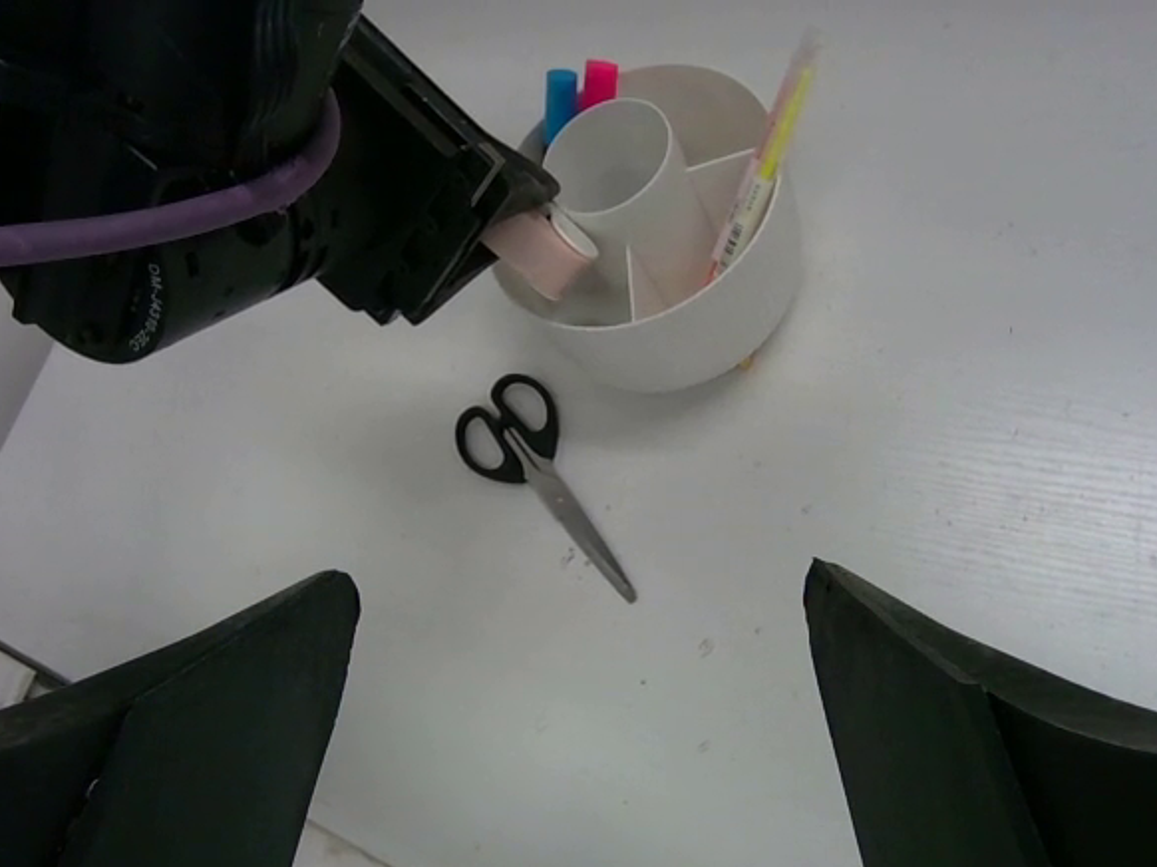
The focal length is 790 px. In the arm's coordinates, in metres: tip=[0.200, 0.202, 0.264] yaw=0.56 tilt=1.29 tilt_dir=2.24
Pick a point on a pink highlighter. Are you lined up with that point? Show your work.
Pink highlighter: at (599, 70)
Going straight down, the gripper lands at: (798, 714)
Gap right in the picture ≈ -0.041 m
Gap up in the picture ≈ 0.288 m
Picture right, in the arm's axes = (cos(yaw), sin(yaw)) = (cos(0.56), sin(0.56)) = (0.847, 0.531)
Picture up, in the arm's axes = (-sin(yaw), cos(yaw)) = (-0.531, 0.847)
Move = gap right × picture right + gap up × picture up = -0.041 × (0.847, 0.531) + 0.288 × (-0.531, 0.847) = (-0.188, 0.222) m
Target = tip + move = (0.200, 0.202) + (-0.188, 0.222) = (0.012, 0.424) m
Length of the move = √((-0.188)² + 0.222²) = 0.291 m
Lined up (within 0.02 m)? 0.291 ≥ 0.02, so no
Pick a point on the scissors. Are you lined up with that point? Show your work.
Scissors: at (529, 448)
Going straight down, the gripper lands at: (798, 714)
Gap right in the picture ≈ -0.134 m
Gap up in the picture ≈ 0.154 m
Picture right, in the arm's axes = (cos(yaw), sin(yaw)) = (cos(0.56), sin(0.56)) = (0.847, 0.531)
Picture up, in the arm's axes = (-sin(yaw), cos(yaw)) = (-0.531, 0.847)
Move = gap right × picture right + gap up × picture up = -0.134 × (0.847, 0.531) + 0.154 × (-0.531, 0.847) = (-0.195, 0.059) m
Target = tip + move = (0.200, 0.202) + (-0.195, 0.059) = (0.005, 0.261) m
Length of the move = √((-0.195)² + 0.059²) = 0.204 m
Lined up (within 0.02 m)? 0.204 ≥ 0.02, so no
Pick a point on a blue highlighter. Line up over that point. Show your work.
Blue highlighter: at (559, 80)
Going straight down, the gripper lands at: (798, 714)
Gap right in the picture ≈ -0.060 m
Gap up in the picture ≈ 0.286 m
Picture right, in the arm's axes = (cos(yaw), sin(yaw)) = (cos(0.56), sin(0.56)) = (0.847, 0.531)
Picture up, in the arm's axes = (-sin(yaw), cos(yaw)) = (-0.531, 0.847)
Move = gap right × picture right + gap up × picture up = -0.060 × (0.847, 0.531) + 0.286 × (-0.531, 0.847) = (-0.203, 0.210) m
Target = tip + move = (0.200, 0.202) + (-0.203, 0.210) = (-0.003, 0.412) m
Length of the move = √((-0.203)² + 0.210²) = 0.292 m
Lined up before the move (within 0.02 m)? 0.292 ≥ 0.02, so no
